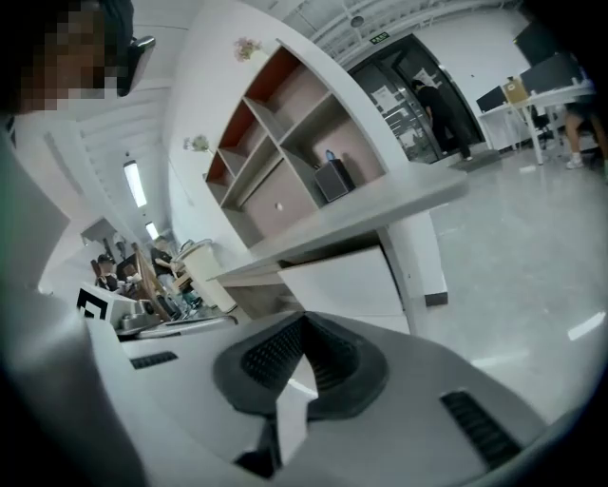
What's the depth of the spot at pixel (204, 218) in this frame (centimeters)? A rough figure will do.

107

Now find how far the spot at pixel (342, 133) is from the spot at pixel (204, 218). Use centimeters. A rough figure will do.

121

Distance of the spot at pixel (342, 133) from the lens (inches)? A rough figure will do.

12

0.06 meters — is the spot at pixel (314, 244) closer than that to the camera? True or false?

false

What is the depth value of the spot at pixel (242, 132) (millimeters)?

411

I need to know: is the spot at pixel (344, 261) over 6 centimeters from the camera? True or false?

true

